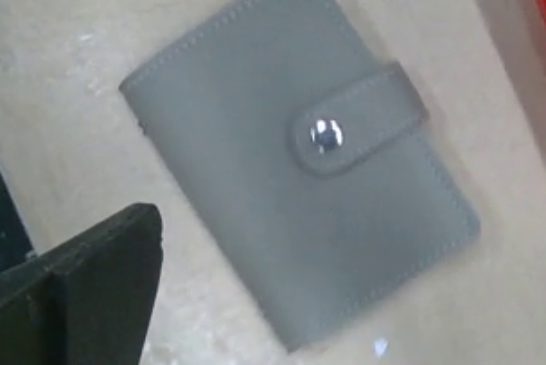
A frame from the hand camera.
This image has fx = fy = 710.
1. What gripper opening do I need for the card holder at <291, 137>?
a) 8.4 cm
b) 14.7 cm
a
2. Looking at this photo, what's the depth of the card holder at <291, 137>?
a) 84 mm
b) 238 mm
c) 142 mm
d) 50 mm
b
